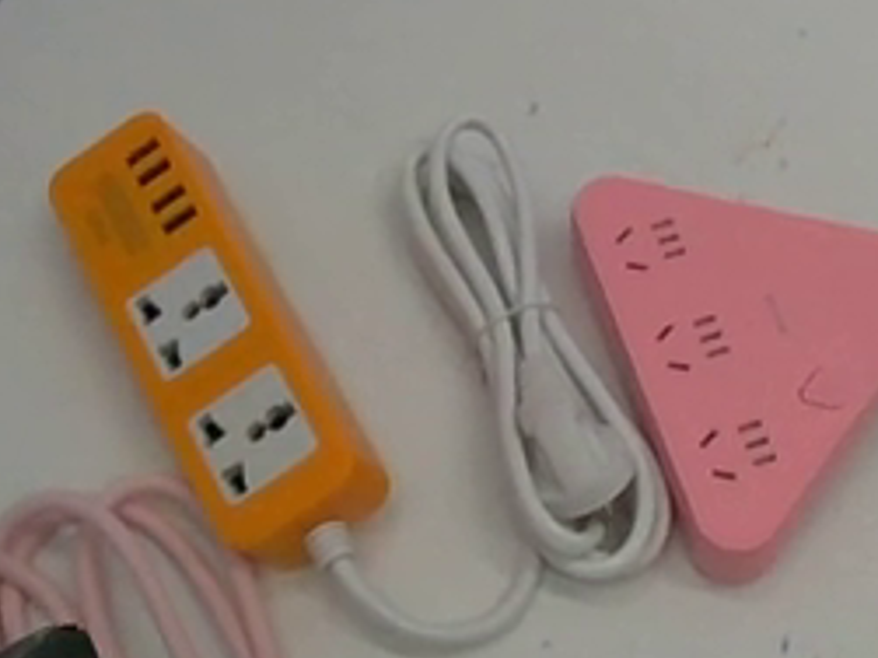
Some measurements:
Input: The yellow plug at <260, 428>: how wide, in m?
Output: 0.052 m or so.
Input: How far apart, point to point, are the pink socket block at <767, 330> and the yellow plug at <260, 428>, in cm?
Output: Approximately 16.8 cm.
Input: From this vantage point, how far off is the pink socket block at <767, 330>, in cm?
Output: Roughly 45.5 cm from the viewpoint.
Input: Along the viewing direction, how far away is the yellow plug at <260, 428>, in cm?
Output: About 41.5 cm from the camera.
